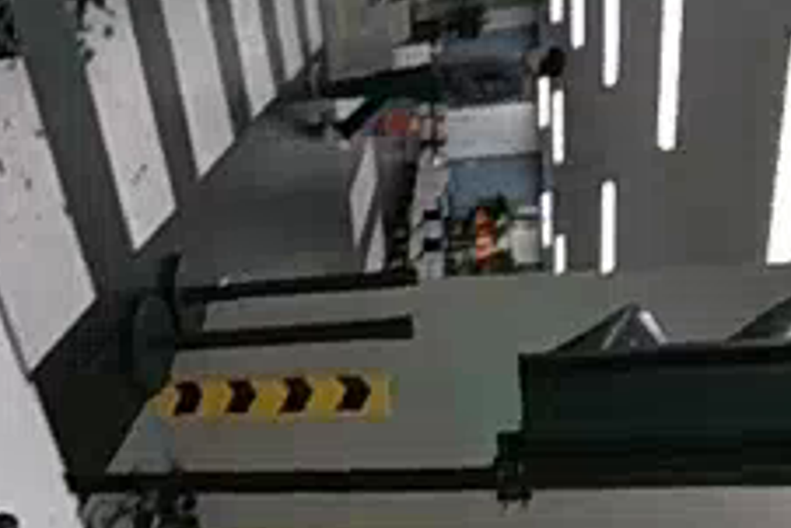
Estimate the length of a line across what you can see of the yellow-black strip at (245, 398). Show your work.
Actual span ≈ 79.3 cm
Edges: (155, 402), (389, 394)
Span in pixels = √((389 - 155)² + (402 - 394)²) = 234 px
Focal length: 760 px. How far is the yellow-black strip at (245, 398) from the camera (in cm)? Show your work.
Depth = focal length × actual span / span in pixels = 760 × 79.3 / 234 = 257.6 cm
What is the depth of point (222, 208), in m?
3.38
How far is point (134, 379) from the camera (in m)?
2.41
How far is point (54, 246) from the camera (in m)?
2.02
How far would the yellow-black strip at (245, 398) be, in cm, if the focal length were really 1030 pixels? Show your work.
Depth = focal length × actual span / span in pixels = 1030 × 79.3 / 234 = 349.1 cm
